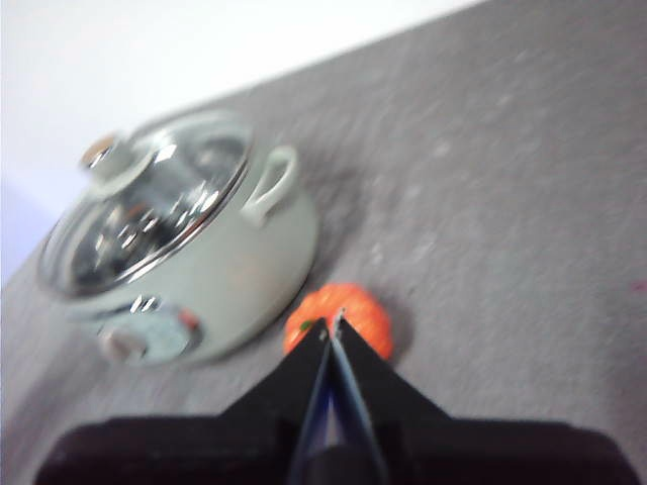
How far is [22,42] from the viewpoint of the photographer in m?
0.934

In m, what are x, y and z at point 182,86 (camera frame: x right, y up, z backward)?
(-0.310, 0.322, -0.952)

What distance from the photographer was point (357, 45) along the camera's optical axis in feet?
2.562

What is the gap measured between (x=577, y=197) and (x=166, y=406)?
0.404 meters

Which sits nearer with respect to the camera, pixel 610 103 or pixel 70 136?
pixel 610 103

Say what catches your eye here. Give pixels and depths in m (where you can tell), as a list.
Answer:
- pot [187, 258]: 0.343 m
- pumpkin [349, 315]

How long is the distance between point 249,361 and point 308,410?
35.1cm

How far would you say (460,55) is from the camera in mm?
597

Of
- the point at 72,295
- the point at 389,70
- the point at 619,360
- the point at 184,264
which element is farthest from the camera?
the point at 389,70

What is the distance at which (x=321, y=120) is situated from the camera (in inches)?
25.99

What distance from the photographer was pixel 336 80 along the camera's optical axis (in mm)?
729

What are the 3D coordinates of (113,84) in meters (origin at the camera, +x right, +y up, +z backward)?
(-0.466, 0.336, -0.980)

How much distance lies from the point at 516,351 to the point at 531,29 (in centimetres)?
42.9

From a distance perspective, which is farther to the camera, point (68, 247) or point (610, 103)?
point (68, 247)

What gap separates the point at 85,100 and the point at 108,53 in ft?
0.548

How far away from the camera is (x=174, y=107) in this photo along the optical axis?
100.5cm

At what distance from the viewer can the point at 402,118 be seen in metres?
0.563

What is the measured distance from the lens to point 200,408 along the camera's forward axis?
407 millimetres
